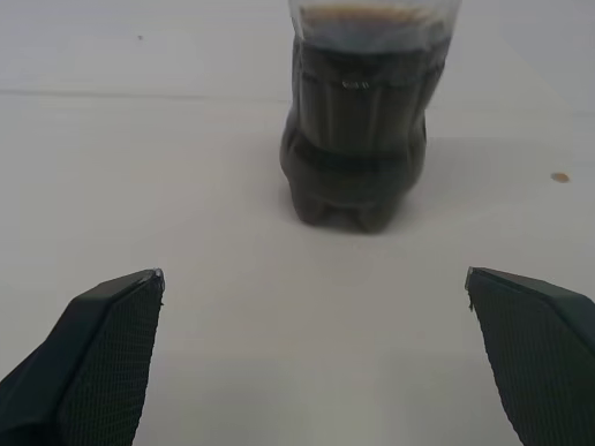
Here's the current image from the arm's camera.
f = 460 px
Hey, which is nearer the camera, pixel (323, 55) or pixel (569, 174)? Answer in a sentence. Looking at pixel (323, 55) and pixel (569, 174), what sits nearer the lens is pixel (323, 55).
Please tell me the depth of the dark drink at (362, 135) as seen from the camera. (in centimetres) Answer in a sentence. The dark drink at (362, 135) has a depth from the camera of 17.8 centimeters.
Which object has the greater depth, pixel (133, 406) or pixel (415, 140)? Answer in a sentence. Out of pixel (133, 406) and pixel (415, 140), the one further from the camera is pixel (415, 140).
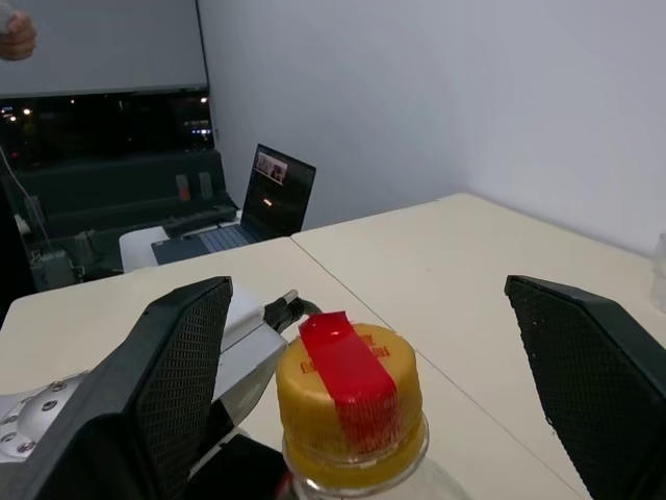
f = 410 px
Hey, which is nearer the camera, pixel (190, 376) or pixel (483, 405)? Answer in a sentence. Looking at pixel (190, 376) and pixel (483, 405), what sits nearer the lens is pixel (190, 376).
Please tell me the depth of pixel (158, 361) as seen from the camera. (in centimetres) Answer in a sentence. Pixel (158, 361) has a depth from the camera of 6.3 centimeters.
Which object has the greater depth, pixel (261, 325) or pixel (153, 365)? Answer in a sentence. Out of pixel (261, 325) and pixel (153, 365), the one further from the camera is pixel (261, 325).
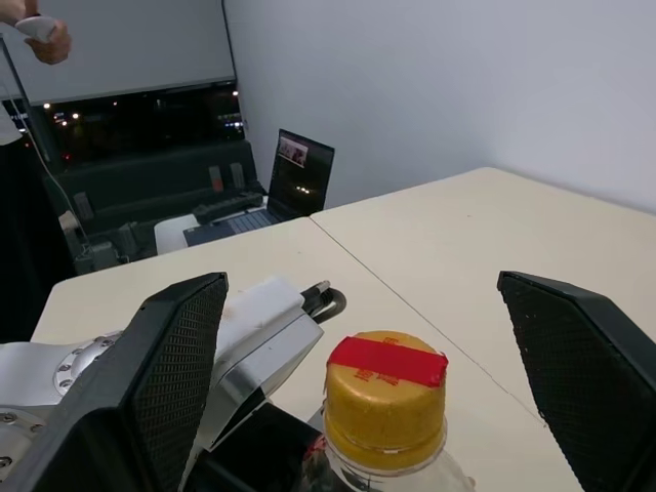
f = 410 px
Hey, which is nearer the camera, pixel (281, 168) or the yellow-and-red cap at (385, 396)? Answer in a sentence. Looking at pixel (281, 168) and the yellow-and-red cap at (385, 396), what sits nearer the lens is the yellow-and-red cap at (385, 396).
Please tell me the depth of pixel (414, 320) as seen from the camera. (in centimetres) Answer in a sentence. Pixel (414, 320) has a depth from the camera of 40.7 centimeters.
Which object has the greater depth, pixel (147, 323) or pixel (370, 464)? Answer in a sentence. Out of pixel (147, 323) and pixel (370, 464), the one further from the camera is pixel (370, 464).
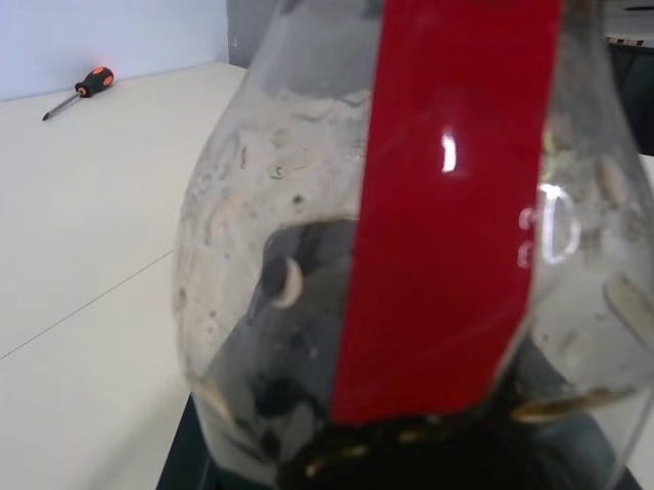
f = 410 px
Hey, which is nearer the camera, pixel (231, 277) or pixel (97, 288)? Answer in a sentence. Looking at pixel (231, 277) and pixel (97, 288), what sits nearer the lens is pixel (231, 277).
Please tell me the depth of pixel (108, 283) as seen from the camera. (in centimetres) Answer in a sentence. Pixel (108, 283) has a depth from the camera of 26.9 centimeters.
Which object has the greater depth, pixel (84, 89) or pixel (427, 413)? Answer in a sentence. Out of pixel (84, 89) and pixel (427, 413), the one further from the camera is pixel (84, 89).
